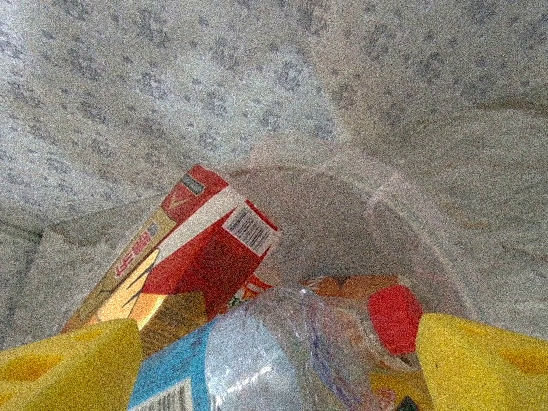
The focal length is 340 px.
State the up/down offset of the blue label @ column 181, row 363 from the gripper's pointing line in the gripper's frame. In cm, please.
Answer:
down 3.3
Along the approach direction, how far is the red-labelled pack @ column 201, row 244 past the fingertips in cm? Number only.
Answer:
8.8
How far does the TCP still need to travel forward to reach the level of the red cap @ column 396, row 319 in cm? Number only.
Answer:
5.3
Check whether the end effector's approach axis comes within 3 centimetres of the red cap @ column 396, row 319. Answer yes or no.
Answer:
no
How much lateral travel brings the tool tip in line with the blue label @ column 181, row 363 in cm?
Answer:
left 3.5
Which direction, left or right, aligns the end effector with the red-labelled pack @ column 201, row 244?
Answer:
left
